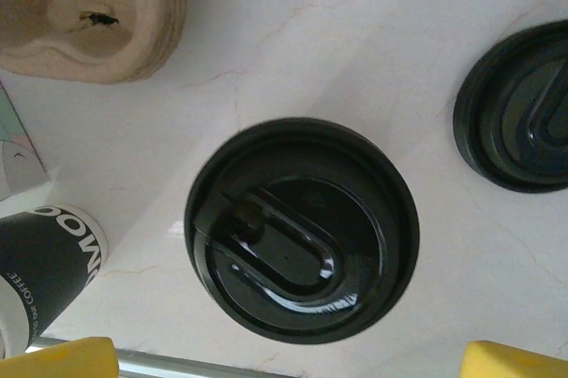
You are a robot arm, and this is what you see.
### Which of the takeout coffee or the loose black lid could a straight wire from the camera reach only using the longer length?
the loose black lid

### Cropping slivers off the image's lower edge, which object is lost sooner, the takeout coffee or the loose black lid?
the takeout coffee

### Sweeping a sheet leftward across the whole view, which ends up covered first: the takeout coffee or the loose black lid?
the loose black lid

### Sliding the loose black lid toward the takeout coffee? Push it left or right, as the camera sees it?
left

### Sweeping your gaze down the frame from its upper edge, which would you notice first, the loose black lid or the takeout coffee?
the loose black lid

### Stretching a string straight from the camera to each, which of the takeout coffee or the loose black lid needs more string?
the loose black lid

